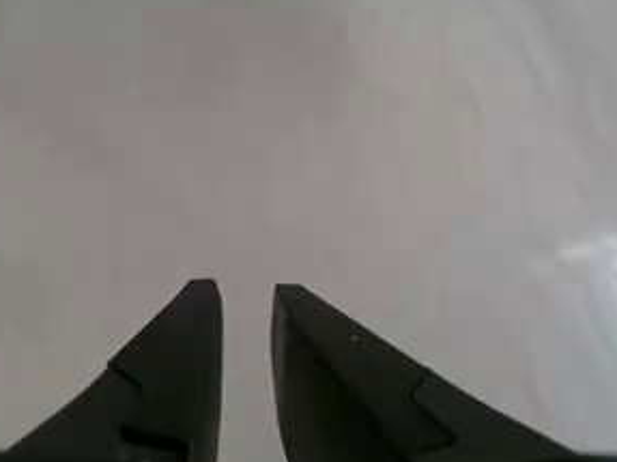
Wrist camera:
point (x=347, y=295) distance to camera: 270 millimetres
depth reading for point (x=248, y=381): 270 millimetres
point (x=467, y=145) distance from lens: 275 millimetres
